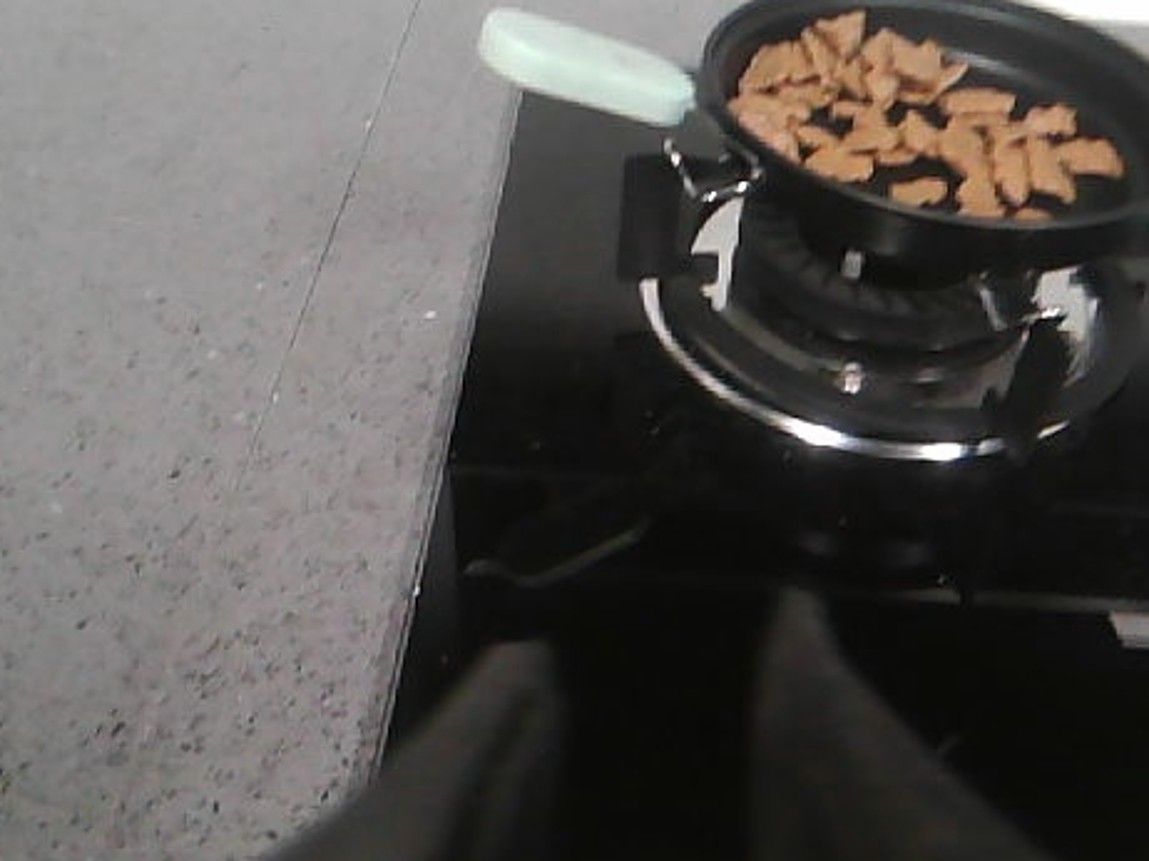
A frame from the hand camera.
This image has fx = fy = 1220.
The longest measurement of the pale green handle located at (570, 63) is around 6.3 centimetres.
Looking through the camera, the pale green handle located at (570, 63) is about 33.4 centimetres away.
